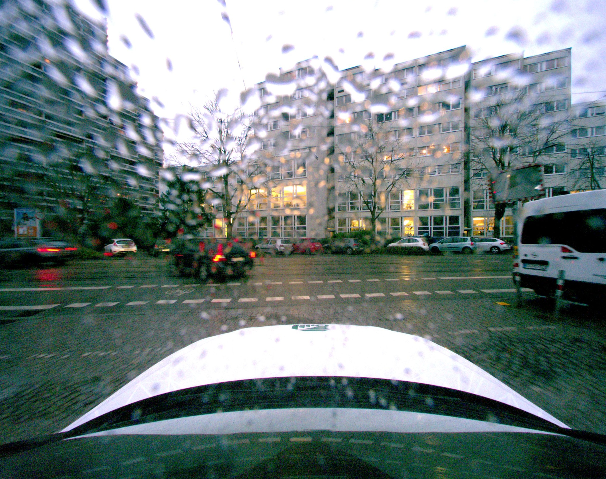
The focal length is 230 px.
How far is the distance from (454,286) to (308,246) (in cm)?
1345

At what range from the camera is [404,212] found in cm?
3179

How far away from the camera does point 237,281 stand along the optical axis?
8276 mm

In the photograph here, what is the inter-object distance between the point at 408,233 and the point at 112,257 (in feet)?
107

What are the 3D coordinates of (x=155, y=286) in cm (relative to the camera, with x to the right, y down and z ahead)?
(-508, 160, 757)

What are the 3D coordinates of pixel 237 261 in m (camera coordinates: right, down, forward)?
(-2.53, 0.84, 8.20)

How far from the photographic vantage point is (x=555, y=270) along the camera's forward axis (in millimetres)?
4925

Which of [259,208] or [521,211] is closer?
[521,211]

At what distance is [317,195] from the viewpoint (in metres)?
30.6

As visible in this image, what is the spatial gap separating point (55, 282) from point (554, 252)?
595 inches

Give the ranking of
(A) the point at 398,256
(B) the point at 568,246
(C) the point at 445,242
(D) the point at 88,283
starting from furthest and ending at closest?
1. (C) the point at 445,242
2. (A) the point at 398,256
3. (D) the point at 88,283
4. (B) the point at 568,246

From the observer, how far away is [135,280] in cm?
868

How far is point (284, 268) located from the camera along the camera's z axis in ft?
37.1

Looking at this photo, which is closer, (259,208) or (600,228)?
(600,228)

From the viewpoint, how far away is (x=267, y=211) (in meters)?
29.8

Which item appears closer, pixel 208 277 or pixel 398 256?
pixel 208 277

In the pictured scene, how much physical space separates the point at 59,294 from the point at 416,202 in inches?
1331

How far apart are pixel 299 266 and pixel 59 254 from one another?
1307 centimetres

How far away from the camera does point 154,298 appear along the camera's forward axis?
6.37 metres

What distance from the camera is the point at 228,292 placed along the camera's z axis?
23.3 feet

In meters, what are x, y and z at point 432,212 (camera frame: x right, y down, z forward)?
(16.87, -3.35, 30.52)

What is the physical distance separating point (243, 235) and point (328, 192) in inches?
642

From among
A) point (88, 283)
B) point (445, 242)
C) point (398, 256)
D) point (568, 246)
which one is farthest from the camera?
point (445, 242)
